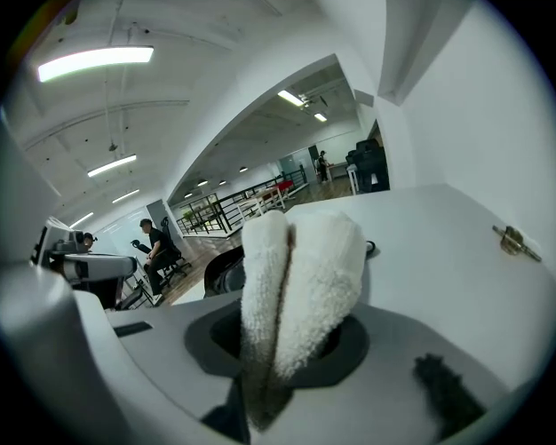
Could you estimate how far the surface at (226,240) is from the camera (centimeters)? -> roughly 343.4 cm
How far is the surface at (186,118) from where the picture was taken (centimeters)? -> roughly 227.6 cm
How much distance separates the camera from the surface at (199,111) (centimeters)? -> roughly 201.7 cm
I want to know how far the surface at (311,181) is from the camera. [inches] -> roughly 220.9 in
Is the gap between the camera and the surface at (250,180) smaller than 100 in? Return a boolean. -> false
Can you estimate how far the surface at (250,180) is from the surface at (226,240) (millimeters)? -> roughly 2927 mm
